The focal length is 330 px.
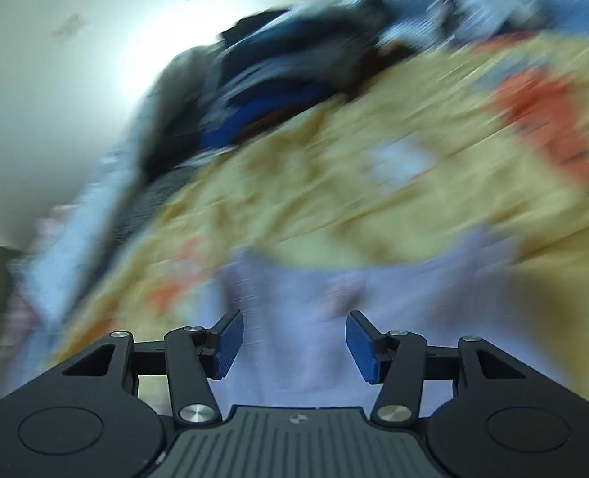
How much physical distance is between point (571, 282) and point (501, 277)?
4.4 centimetres

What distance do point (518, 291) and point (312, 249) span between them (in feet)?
0.500

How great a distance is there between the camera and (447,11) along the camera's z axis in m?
0.387

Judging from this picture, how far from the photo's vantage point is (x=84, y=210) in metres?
0.784

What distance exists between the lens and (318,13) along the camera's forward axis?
385mm

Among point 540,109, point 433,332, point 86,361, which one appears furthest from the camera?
point 540,109

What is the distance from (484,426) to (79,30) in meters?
1.936

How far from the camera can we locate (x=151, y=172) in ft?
2.310

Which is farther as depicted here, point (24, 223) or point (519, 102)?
point (24, 223)

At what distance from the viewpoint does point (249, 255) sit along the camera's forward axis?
271 millimetres

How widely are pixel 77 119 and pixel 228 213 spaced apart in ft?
5.356

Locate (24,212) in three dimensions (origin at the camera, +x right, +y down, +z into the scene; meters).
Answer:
(-1.579, -0.151, 1.487)

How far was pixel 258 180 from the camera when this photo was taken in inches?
13.43

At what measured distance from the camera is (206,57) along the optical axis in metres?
0.790

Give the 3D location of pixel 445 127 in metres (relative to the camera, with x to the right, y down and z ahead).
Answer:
(0.134, -0.099, 0.265)

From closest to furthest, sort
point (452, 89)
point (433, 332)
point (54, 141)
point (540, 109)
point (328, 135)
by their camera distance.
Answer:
point (433, 332) < point (540, 109) < point (452, 89) < point (328, 135) < point (54, 141)

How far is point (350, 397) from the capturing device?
6.81 inches

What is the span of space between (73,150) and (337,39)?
168.3cm

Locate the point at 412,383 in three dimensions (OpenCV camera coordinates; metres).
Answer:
(0.026, 0.032, 0.067)

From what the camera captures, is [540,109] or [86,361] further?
[540,109]

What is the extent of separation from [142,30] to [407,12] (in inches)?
54.60

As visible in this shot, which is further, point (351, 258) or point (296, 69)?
point (296, 69)

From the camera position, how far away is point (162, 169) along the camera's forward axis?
2.251 ft
